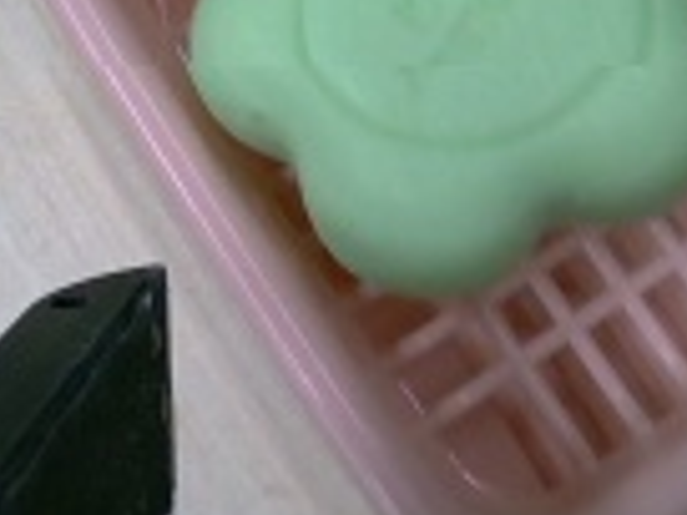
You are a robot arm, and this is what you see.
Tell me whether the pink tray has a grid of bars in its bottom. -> Yes, it does.
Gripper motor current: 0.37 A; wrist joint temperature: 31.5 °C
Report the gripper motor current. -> 0.37 A
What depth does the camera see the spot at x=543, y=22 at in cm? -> 11.8
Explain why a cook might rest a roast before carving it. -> Resting lets the juices settle back into the meat, so less runs out when it is cut.
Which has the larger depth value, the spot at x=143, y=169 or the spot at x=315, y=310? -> spot at x=143, y=169
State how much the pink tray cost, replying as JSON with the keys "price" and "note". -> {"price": null, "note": "The price can't be told from a photo."}
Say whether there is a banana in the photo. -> No, there is no banana in view.
